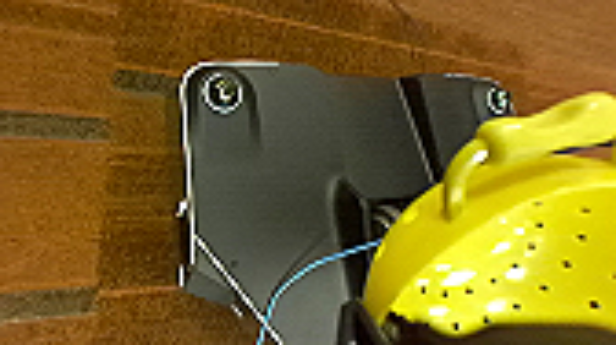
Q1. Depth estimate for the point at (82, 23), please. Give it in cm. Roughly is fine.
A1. 68 centimetres

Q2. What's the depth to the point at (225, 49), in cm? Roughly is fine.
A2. 78 centimetres

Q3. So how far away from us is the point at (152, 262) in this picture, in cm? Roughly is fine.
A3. 66 centimetres

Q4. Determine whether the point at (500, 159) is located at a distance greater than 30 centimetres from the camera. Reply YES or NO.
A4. NO

